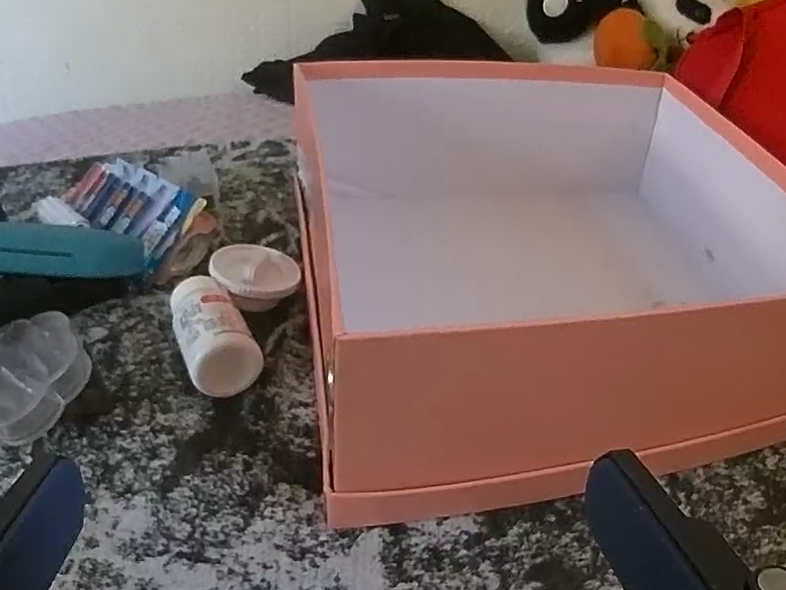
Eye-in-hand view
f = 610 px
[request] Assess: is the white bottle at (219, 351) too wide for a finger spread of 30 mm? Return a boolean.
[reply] True
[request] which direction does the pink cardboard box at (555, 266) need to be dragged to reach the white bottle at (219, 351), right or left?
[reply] left
